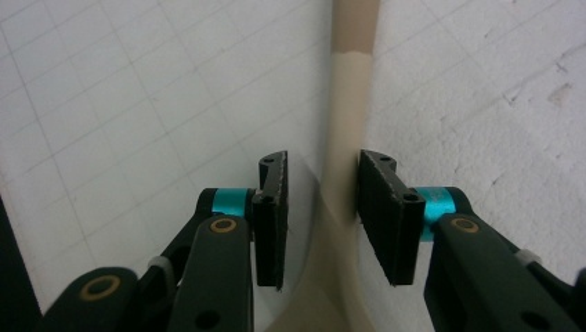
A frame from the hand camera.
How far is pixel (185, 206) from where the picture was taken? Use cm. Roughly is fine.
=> 12 centimeters
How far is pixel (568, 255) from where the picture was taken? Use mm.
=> 98 millimeters
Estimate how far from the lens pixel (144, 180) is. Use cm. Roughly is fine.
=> 12 centimeters
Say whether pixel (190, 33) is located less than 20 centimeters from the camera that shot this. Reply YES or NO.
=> YES
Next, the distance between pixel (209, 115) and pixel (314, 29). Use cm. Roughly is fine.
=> 6 centimeters
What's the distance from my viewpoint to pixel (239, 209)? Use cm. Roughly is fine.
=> 8 centimeters
